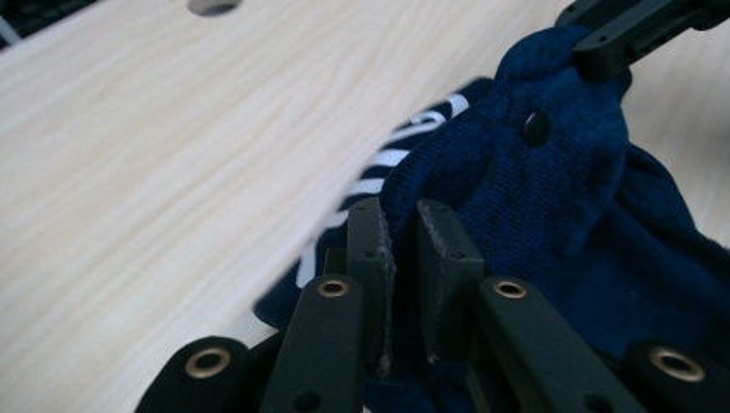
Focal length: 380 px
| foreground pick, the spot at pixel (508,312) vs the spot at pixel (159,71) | the spot at pixel (508,312) |
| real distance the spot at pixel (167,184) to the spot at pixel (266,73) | 115 mm |
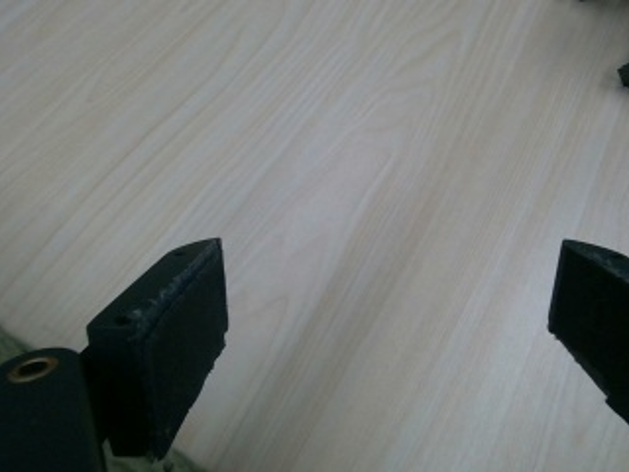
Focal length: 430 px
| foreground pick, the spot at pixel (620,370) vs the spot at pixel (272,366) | the spot at pixel (620,370) |
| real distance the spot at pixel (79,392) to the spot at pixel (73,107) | 284 mm |
